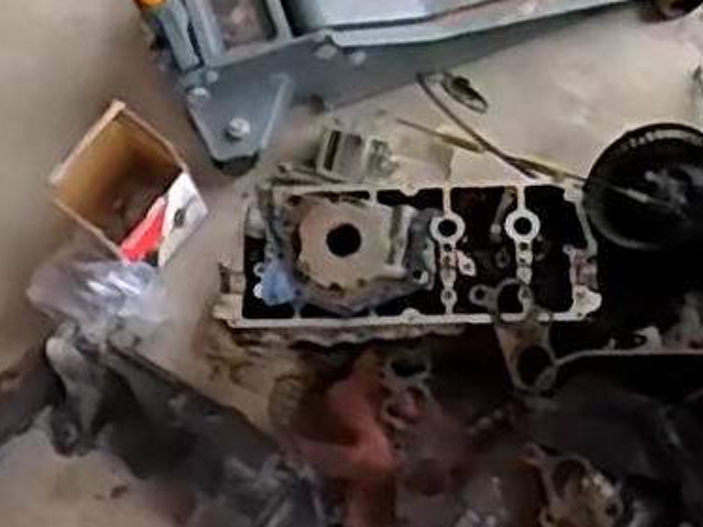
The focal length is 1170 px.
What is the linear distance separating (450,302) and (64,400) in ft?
1.40

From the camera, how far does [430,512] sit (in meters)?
1.20

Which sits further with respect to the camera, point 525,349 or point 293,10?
point 293,10

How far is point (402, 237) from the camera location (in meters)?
1.26

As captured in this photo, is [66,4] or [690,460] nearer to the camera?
[690,460]

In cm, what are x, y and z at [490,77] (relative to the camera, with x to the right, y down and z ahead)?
(17.4, -23.3, 146.8)

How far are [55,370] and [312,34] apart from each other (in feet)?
1.57

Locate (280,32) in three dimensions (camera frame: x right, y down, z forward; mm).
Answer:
(-82, -267, 1356)

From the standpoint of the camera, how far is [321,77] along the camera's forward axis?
4.573 feet

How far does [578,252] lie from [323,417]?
334mm

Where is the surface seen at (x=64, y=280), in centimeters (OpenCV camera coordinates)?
(-32.7, 1.9, 134.1)

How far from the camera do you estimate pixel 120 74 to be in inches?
60.92

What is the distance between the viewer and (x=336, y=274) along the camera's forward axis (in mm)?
1246

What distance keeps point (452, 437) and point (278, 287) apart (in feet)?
0.84

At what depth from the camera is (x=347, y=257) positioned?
1.24 meters

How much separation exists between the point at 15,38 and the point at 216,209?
14.39 inches

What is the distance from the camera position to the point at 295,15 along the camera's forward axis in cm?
136.7

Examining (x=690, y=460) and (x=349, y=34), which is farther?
(x=349, y=34)

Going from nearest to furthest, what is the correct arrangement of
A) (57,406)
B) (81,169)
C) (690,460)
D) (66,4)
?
1. (690,460)
2. (57,406)
3. (81,169)
4. (66,4)

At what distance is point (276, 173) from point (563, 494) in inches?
20.50

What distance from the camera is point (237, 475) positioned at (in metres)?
1.18

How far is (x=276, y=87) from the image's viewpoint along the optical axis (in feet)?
4.53

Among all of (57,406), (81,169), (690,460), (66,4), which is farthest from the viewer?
(66,4)
